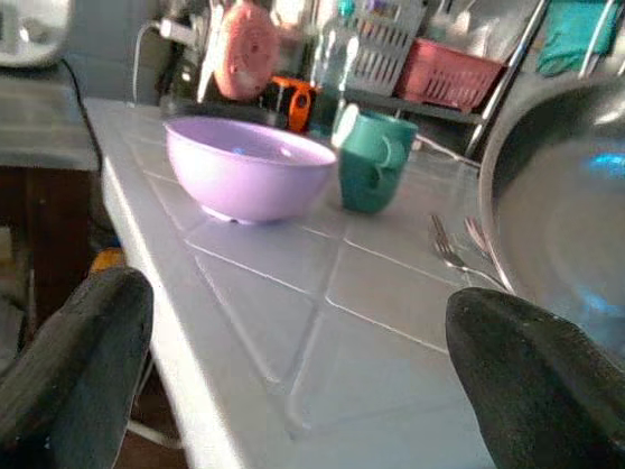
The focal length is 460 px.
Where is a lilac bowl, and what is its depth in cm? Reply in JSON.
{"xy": [250, 173], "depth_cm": 32.6}
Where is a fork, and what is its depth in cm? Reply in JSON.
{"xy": [441, 244], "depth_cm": 43.6}
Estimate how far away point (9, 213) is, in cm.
47.6
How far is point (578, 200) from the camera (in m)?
0.220
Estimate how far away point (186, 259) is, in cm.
30.7
